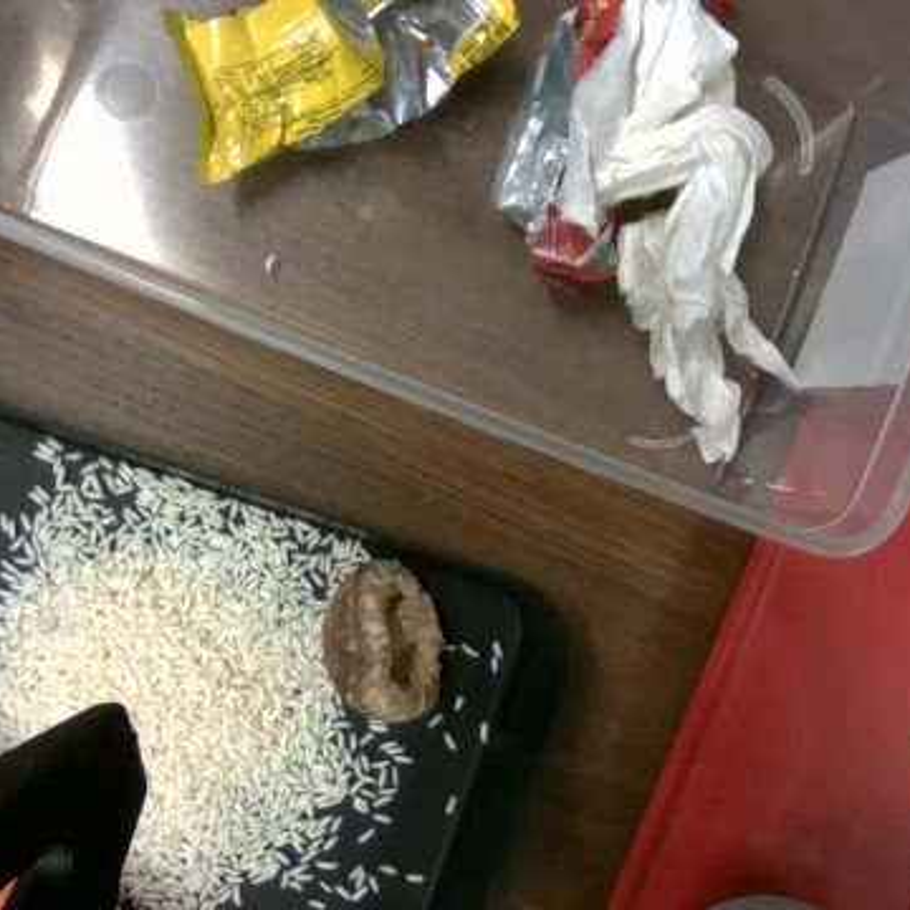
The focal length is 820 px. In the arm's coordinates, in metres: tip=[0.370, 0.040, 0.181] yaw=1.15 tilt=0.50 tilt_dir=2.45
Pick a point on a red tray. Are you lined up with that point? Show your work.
Red tray: pixel (865, 640)
Spot straight below the gripper: (461, 566)
Error right in the image ≈ 0.152 m
Error up in the image ≈ -0.028 m
Image right, in the arm's axes = (cos(yaw), sin(yaw)) = (cos(1.15), sin(1.15)) = (0.408, 0.913)
Image up, in the arm's axes = (-sin(yaw), cos(yaw)) = (-0.913, 0.408)
Move = error right × image right + error up × image up = 0.152 × (0.408, 0.913) + (-0.028) × (-0.913, 0.408) = (0.088, 0.127) m
New position = tip + move = (0.370, 0.040) + (0.088, 0.127) = (0.458, 0.167) m
Length of the move = √(0.088² + 0.127²) = 0.155 m
Lined up (within 0.02 m)? 0.155 ≥ 0.02, so no
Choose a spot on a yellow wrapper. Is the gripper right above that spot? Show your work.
Yellow wrapper: pixel (281, 59)
Spot straight below the gripper: (461, 566)
Error right in the image ≈ -0.059 m
Error up in the image ≈ 0.159 m
Image right, in the arm's axes = (cos(yaw), sin(yaw)) = (cos(1.15), sin(1.15)) = (0.408, 0.913)
Image up, in the arm's axes = (-sin(yaw), cos(yaw)) = (-0.913, 0.408)
Move = error right × image right + error up × image up = -0.059 × (0.408, 0.913) + 0.159 × (-0.913, 0.408) = (-0.169, 0.011) m
New position = tip + move = (0.370, 0.040) + (-0.169, 0.011) = (0.201, 0.051) m
Length of the move = √((-0.169)² + 0.011²) = 0.169 m
Lined up (within 0.02 m)? 0.169 ≥ 0.02, so no
